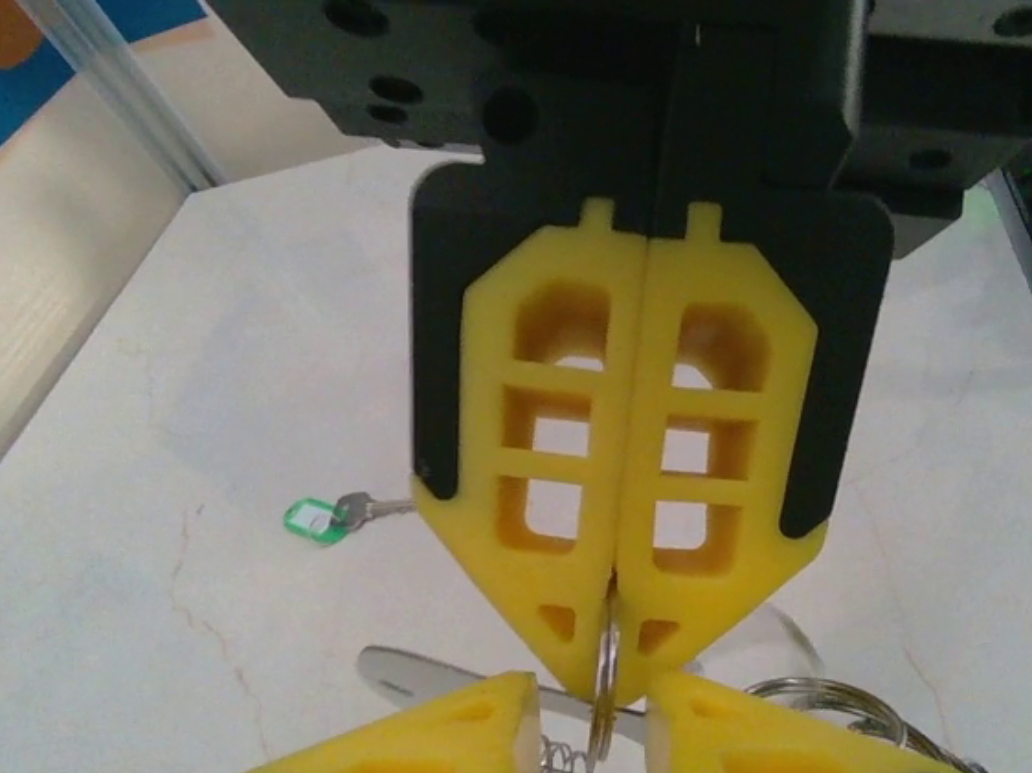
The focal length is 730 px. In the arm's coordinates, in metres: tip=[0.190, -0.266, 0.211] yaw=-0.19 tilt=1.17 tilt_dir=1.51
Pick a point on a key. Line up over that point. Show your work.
Key: at (324, 518)
Spot straight below the gripper: (593, 708)
Offset right in the image ≈ -0.216 m
Offset up in the image ≈ 0.194 m
Image right, in the arm's axes = (cos(yaw), sin(yaw)) = (cos(-0.19), sin(-0.19)) = (0.982, -0.189)
Image up, in the arm's axes = (-sin(yaw), cos(yaw)) = (0.189, 0.982)
Move = offset right × image right + offset up × image up = -0.216 × (0.982, -0.189) + 0.194 × (0.189, 0.982) = (-0.175, 0.231) m
Target = tip + move = (0.190, -0.266) + (-0.175, 0.231) = (0.015, -0.035) m
Distance to move = √((-0.175)² + 0.231²) = 0.290 m
Lined up already (within 0.02 m)? 0.290 ≥ 0.02, so no
